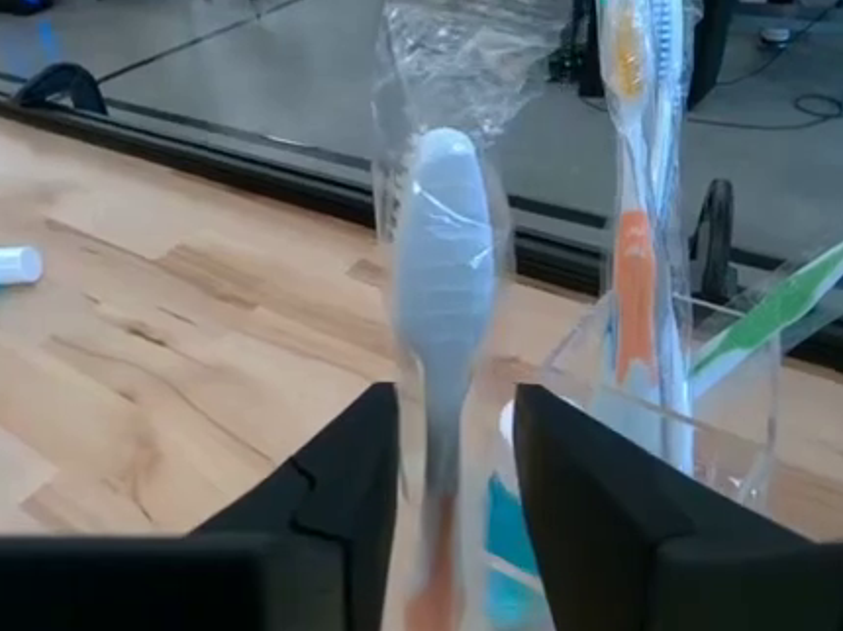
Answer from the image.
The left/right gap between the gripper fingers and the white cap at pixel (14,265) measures 0.241 metres to the left.
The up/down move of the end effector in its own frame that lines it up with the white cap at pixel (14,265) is 0.058 metres down.
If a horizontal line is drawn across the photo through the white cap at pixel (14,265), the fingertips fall below it.
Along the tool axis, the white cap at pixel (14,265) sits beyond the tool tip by 0.269 metres.
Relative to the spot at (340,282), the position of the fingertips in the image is lower.
